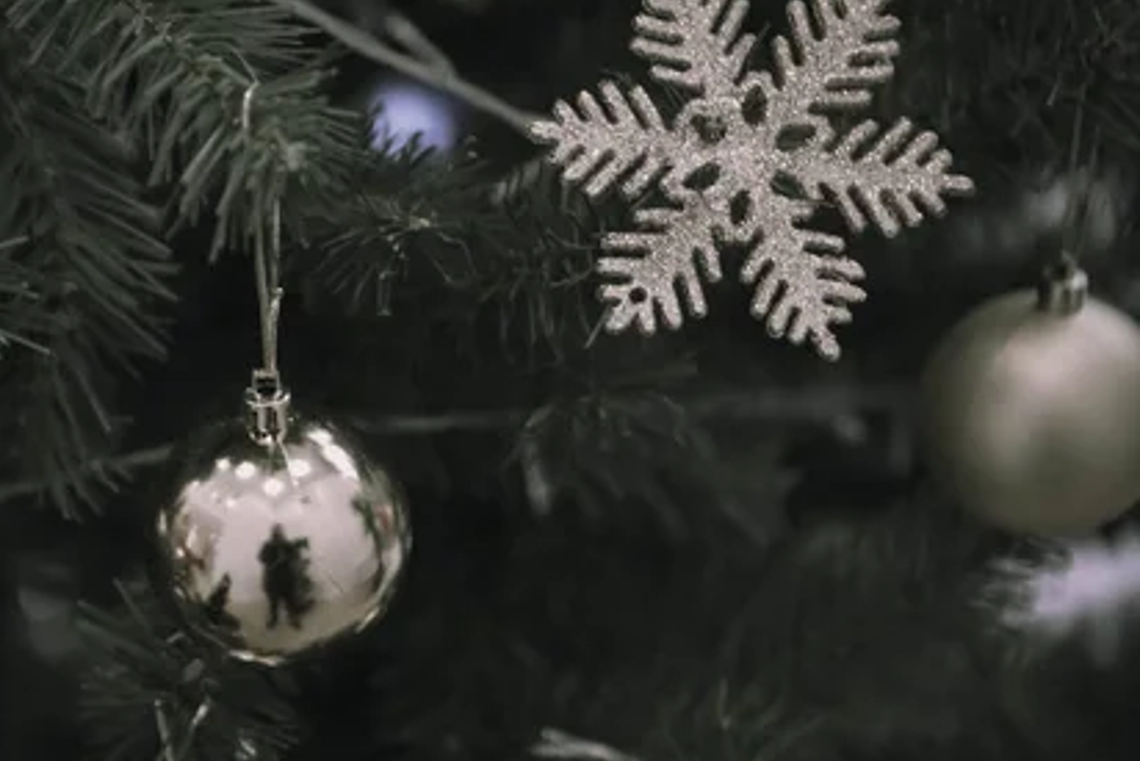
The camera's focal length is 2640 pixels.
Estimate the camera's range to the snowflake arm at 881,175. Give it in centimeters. roughly 60.7cm
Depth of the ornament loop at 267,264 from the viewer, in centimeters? roughly 67.5cm
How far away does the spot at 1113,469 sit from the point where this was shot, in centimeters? roughly 73.7cm
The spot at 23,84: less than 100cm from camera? yep
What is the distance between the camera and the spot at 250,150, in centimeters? roughly 59.8cm
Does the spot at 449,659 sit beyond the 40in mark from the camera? nope
